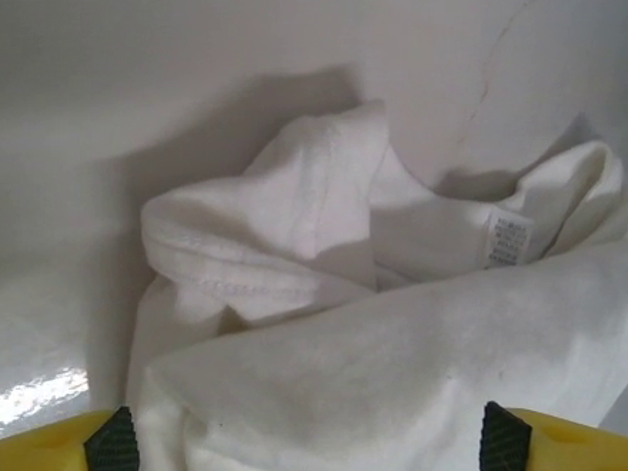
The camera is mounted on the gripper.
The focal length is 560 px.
Operator: Would you say the white t-shirt @ 411,358 is less than 100 mm from the gripper's fingertips? Write 1 for yes and 0 for no.
Robot: 1
